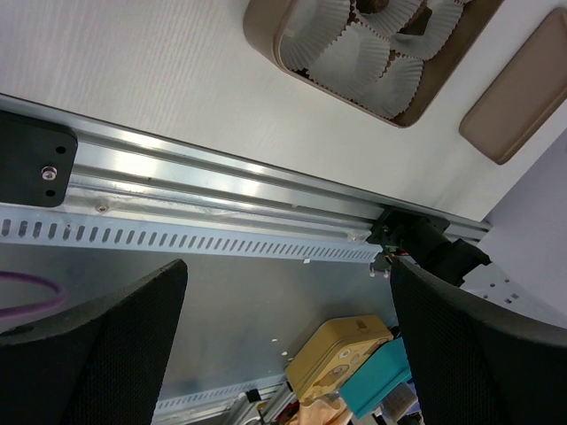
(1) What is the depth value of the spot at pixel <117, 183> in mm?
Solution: I'd estimate 299 millimeters.
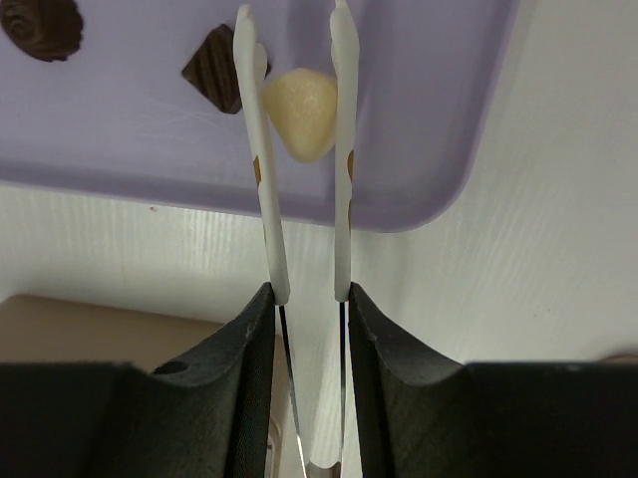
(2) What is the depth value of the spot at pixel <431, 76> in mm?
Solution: I'd estimate 163 millimeters.
